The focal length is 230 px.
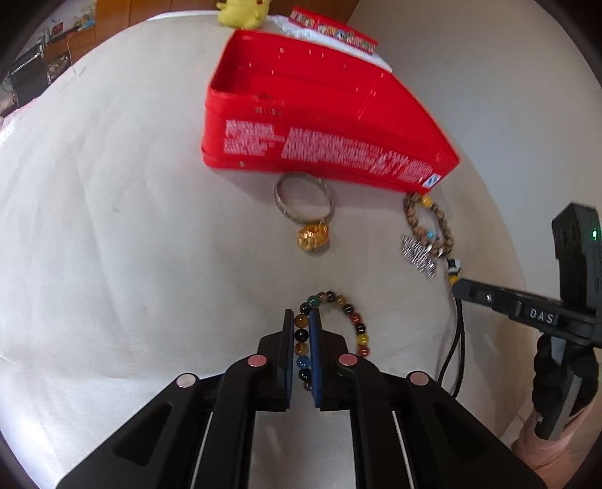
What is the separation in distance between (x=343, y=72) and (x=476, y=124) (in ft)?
3.29

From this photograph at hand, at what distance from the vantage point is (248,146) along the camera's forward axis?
0.487 ft

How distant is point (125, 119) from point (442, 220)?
363mm

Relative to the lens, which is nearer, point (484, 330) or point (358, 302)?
point (358, 302)

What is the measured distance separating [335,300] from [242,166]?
4.78 inches

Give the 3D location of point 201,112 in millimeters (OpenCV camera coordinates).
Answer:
(-100, -143, 183)

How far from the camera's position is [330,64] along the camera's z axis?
260 mm

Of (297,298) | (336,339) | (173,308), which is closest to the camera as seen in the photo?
(336,339)

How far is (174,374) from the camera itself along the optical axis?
0.328ft

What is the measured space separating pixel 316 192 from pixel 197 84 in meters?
0.21

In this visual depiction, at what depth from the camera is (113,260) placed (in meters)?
0.11

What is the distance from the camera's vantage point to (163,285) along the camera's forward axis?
0.12 metres

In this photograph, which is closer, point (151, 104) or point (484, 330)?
point (151, 104)

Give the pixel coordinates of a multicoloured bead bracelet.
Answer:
[353,320]

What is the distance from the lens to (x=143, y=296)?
110 mm

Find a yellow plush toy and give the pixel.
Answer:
[242,13]

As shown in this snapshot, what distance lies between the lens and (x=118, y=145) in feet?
0.46

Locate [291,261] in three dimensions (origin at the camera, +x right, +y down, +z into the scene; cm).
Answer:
(-0.6, 0.4, 15.3)

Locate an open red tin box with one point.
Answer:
(320, 109)

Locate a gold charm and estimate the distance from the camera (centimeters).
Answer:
(313,237), 15.7 centimeters

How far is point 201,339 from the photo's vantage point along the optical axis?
0.373 feet
